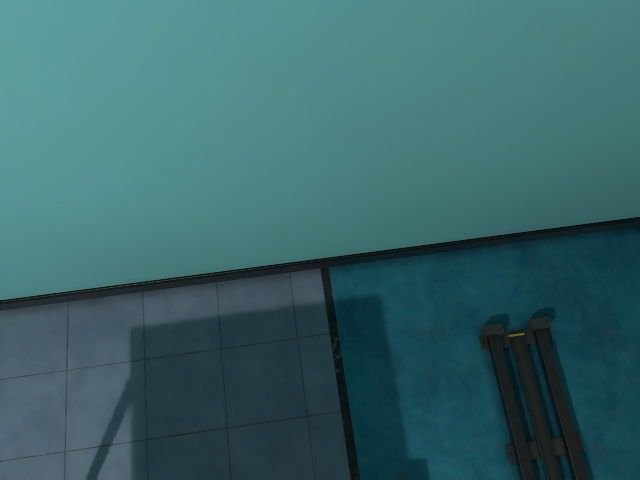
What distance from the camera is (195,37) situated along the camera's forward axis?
0.83 m

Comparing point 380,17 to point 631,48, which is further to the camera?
point 631,48

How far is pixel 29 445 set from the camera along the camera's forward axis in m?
1.93

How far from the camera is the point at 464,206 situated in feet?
5.70

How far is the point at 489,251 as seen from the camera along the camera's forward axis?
2192mm

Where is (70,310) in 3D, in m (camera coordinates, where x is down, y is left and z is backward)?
(0.288, 1.020, -2.098)

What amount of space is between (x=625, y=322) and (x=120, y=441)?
6.730ft

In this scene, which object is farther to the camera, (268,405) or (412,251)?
(412,251)

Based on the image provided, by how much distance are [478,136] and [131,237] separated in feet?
3.47

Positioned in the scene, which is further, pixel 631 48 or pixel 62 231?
pixel 62 231

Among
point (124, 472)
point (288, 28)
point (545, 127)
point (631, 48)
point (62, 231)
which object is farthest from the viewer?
point (124, 472)

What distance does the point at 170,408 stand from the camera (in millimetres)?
1975

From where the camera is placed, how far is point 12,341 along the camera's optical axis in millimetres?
2055

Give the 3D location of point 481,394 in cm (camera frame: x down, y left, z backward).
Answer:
(60.2, -62.9, -200.0)

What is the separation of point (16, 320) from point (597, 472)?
7.662 feet

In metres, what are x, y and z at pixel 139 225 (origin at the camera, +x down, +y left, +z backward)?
(-0.043, 0.531, -1.510)

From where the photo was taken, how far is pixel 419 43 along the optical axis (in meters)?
0.92

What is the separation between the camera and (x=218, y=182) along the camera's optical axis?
132.0 cm

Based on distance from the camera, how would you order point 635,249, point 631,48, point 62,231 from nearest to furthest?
point 631,48, point 62,231, point 635,249

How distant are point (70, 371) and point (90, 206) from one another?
97.9 cm

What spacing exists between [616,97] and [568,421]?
1279 millimetres

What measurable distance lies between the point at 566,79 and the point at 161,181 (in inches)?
37.64

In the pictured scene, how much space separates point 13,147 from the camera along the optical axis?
1048 mm
